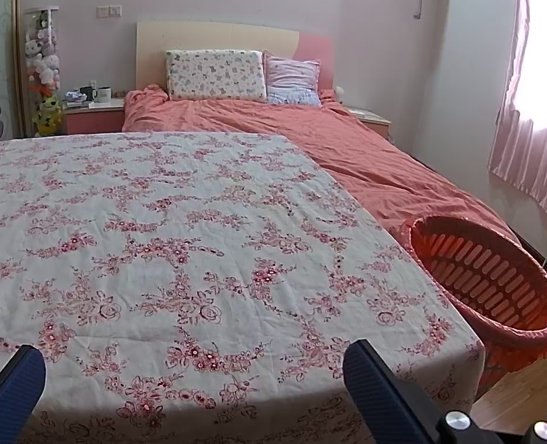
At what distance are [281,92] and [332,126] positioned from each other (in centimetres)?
57.7

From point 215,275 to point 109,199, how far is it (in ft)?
0.614

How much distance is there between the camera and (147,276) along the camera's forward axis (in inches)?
11.30

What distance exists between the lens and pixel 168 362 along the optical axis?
0.707 ft

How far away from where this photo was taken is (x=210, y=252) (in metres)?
0.335

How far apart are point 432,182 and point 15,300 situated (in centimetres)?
158.3

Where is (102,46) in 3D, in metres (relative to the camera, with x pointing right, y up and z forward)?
(-1.135, 1.276, 2.131)

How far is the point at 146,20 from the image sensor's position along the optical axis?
2155 mm

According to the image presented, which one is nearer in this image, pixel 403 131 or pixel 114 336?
pixel 114 336

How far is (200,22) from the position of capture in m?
2.231

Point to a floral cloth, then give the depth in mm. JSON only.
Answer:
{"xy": [81, 243], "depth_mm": 310}

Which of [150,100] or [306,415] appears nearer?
[306,415]

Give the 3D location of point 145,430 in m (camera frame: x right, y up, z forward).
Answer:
(-0.072, -0.127, 0.182)

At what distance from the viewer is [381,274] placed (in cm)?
35.3

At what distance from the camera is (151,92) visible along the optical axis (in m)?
2.107

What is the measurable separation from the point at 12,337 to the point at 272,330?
192 mm

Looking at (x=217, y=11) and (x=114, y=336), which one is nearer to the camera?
(x=114, y=336)

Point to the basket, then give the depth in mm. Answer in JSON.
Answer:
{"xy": [489, 279], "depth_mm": 540}

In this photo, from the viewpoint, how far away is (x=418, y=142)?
10.956 ft
